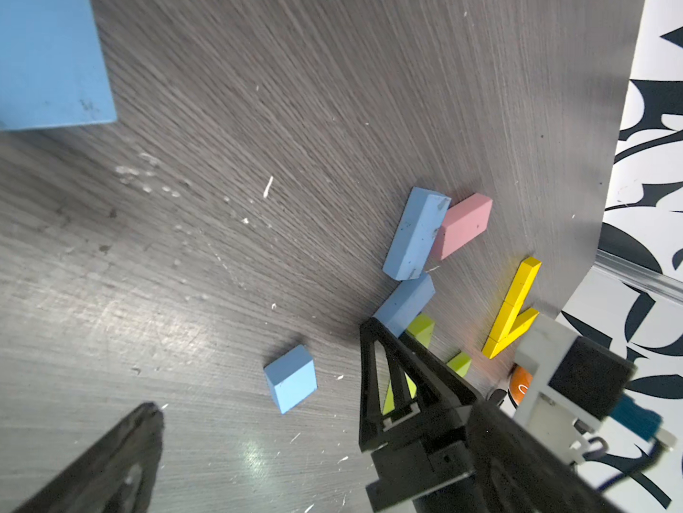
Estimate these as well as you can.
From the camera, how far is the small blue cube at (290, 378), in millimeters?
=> I'd estimate 195 mm.
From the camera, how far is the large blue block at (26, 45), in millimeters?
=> I'd estimate 76 mm.
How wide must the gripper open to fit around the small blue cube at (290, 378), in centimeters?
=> Probably around 3.1 cm.
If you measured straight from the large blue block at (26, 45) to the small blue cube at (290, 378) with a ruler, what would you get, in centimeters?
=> ~17.9 cm
